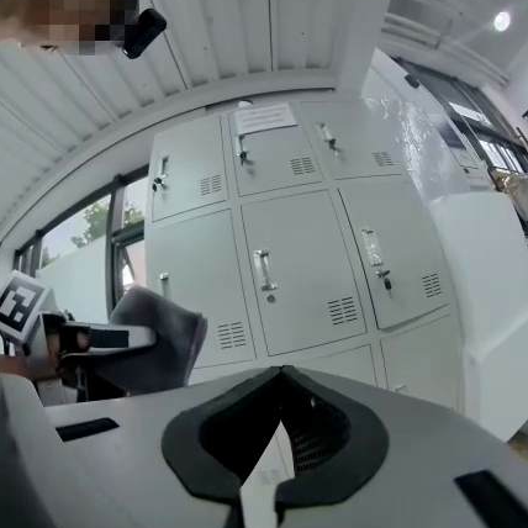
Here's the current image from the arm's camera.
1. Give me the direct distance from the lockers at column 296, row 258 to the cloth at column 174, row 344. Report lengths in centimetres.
35.7
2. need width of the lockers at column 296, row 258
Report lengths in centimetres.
25.5
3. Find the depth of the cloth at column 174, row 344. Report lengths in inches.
7.5
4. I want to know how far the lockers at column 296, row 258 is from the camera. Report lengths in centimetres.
47.9
